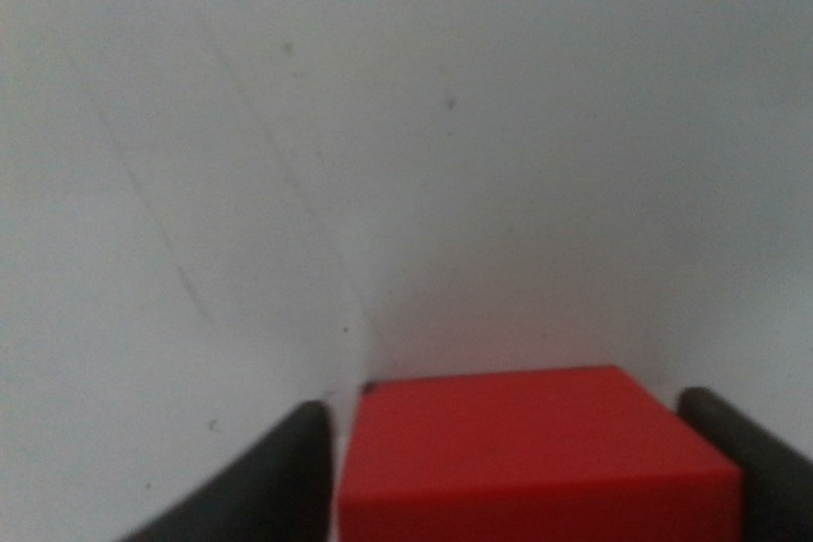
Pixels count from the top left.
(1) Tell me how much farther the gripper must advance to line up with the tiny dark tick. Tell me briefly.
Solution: Approx. 1.8 cm.
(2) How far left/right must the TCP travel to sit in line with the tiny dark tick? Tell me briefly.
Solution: 3.0 cm left, more or less.
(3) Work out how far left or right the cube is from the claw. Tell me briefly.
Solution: Maybe 0.4 cm right.
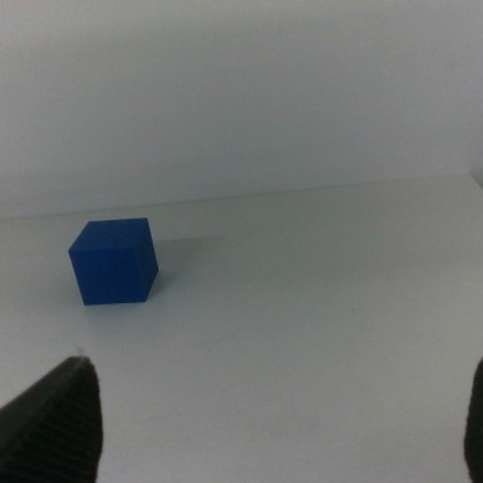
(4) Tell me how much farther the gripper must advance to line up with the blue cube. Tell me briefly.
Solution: Approx. 33.2 cm.
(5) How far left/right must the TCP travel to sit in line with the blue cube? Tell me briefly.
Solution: 11.5 cm left, more or less.
